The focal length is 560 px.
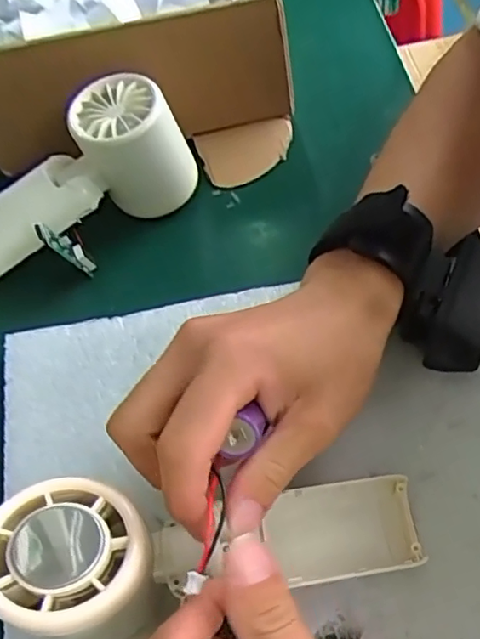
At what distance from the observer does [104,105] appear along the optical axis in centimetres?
37.7

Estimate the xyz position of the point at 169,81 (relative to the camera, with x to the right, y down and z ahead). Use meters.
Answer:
(-0.034, -0.133, 0.406)

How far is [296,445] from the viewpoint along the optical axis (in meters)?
0.212

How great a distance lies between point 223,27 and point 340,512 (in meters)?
0.294

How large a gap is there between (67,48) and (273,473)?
11.19 inches

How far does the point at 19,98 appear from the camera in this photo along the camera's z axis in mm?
409

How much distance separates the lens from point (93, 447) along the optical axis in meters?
0.286

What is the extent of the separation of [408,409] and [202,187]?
0.206 metres

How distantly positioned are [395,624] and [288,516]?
6.6 cm

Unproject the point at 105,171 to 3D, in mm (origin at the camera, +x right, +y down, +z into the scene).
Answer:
(-69, -74, 374)

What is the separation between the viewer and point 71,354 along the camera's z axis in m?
0.324

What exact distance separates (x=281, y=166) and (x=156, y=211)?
0.289ft

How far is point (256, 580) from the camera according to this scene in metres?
0.161

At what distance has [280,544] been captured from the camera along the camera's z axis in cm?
23.1

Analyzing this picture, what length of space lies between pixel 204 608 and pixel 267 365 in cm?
8.7

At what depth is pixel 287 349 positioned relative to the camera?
21.4 centimetres

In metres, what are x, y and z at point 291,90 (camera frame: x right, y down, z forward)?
(0.042, -0.143, 0.428)

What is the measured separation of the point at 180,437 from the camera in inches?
7.57
